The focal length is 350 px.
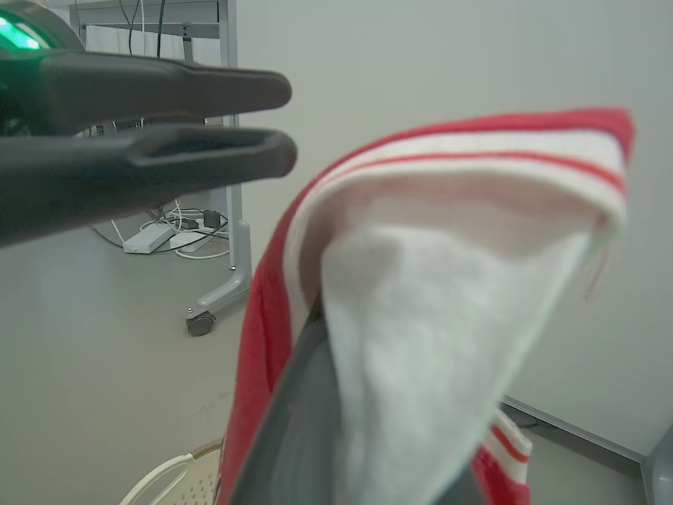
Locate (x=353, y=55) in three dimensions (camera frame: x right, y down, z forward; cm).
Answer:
(2.9, -33.5, 57.4)

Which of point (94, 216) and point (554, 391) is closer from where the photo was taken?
point (94, 216)

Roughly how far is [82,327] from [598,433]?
43.86 inches

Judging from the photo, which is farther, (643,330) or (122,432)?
(122,432)

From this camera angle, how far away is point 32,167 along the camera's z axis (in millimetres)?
67

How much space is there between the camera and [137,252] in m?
1.174

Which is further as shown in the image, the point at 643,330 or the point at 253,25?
the point at 253,25

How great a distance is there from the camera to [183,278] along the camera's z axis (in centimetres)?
106.7

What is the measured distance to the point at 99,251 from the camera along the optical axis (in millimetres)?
1170

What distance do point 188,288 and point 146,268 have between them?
0.190 meters

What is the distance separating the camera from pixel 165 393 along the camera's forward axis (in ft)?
2.270

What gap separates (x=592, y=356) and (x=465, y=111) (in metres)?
0.443

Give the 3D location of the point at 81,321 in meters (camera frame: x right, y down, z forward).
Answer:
(-0.620, 0.168, 0.864)

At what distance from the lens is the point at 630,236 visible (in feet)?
1.438

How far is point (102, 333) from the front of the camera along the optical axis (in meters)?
0.833

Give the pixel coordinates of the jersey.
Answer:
(426, 294)

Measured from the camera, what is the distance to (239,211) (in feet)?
2.862

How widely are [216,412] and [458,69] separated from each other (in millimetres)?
723
